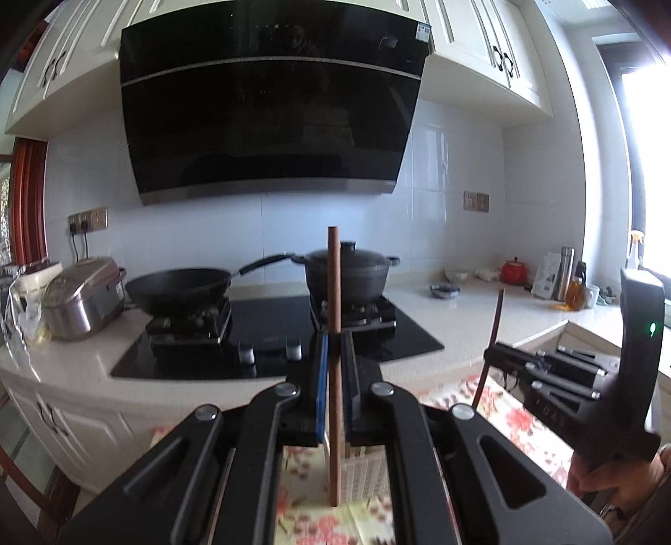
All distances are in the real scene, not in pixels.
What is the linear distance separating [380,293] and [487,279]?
0.726m

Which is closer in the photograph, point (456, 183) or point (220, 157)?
point (220, 157)

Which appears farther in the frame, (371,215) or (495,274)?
(495,274)

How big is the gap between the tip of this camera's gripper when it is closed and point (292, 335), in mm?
539

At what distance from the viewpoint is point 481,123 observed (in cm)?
99.7

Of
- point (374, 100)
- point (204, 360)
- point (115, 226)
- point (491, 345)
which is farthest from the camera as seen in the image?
point (115, 226)

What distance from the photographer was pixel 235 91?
0.540 m

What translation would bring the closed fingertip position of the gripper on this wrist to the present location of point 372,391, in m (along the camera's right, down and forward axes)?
(0.012, 0.001, -0.057)

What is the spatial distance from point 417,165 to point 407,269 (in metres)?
0.452

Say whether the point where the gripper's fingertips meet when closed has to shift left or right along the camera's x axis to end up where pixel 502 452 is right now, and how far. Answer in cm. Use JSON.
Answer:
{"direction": "right", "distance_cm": 4.3}

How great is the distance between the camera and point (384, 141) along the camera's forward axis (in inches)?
29.27

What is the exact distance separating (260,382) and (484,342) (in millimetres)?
544

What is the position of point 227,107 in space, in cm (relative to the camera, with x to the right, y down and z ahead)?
(-29.9, -47.3, 56.6)

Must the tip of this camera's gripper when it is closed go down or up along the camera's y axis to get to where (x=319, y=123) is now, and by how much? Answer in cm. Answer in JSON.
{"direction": "up", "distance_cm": 48.4}

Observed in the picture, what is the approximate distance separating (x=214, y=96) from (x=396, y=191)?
75.7 cm

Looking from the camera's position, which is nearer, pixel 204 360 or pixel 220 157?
pixel 204 360

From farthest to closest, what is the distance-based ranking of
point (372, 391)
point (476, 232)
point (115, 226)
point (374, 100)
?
point (476, 232), point (115, 226), point (374, 100), point (372, 391)

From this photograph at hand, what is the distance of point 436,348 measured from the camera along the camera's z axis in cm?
56.0

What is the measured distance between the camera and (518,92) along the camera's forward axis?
61.4 cm

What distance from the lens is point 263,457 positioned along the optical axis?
0.152 ft

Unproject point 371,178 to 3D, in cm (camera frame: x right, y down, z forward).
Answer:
(12.8, -33.6, 83.9)

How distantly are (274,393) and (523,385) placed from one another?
6.87 inches

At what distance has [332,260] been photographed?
122 mm

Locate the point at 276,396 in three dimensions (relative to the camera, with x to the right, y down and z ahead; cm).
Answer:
(-1.8, 3.7, 7.1)

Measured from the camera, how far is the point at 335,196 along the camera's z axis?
944 millimetres

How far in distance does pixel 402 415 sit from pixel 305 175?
0.813 m

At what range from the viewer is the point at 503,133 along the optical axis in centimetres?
102.5
